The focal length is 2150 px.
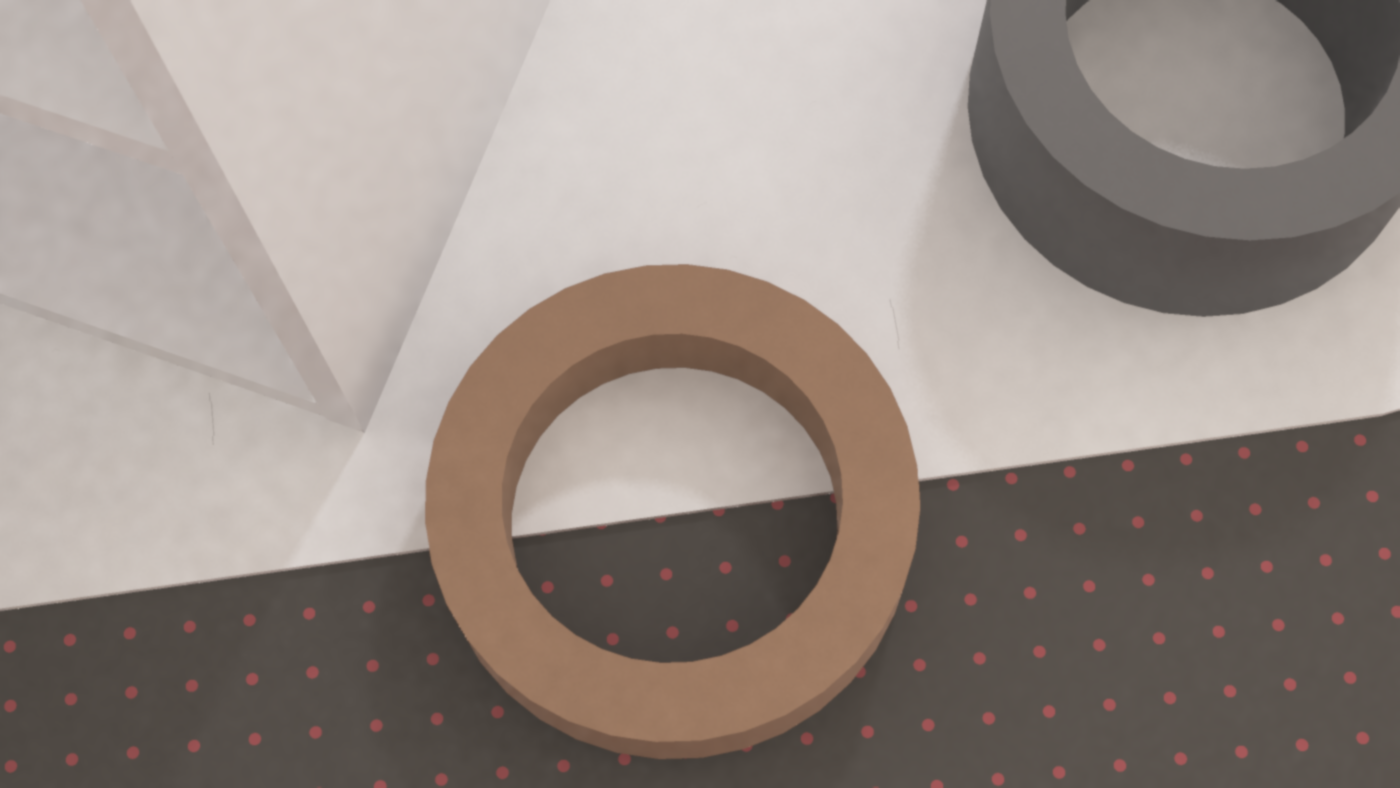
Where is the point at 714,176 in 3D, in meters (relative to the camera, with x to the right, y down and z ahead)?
(0.004, -0.053, 0.527)

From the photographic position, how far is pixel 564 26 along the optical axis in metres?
0.541

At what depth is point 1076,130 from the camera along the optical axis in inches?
18.79

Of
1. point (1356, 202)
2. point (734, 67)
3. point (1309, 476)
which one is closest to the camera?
point (1356, 202)

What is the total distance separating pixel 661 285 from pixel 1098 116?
0.346 ft

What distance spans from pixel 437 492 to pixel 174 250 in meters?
0.094

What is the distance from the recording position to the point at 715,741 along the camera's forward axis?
0.465 metres

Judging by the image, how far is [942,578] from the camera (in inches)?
19.56

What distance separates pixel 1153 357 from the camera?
51.1 centimetres

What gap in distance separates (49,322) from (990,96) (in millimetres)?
231

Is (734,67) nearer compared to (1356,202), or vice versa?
(1356,202)

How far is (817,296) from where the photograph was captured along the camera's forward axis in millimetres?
517

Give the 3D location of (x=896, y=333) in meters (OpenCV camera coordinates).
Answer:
(0.047, -0.014, 0.514)

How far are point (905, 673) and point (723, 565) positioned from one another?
0.160ft

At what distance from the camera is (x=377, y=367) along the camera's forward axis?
500 millimetres

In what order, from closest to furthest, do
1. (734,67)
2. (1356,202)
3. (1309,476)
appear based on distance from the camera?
(1356,202) → (1309,476) → (734,67)

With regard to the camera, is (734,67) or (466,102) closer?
(466,102)

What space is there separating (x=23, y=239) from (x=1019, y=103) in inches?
9.35

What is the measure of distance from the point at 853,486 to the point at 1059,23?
0.115 meters

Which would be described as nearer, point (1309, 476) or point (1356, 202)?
point (1356, 202)

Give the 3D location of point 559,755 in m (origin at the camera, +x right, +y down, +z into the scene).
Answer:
(-0.032, 0.082, 0.485)

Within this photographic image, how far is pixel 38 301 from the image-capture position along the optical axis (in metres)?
0.509

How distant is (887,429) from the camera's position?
1.578 ft
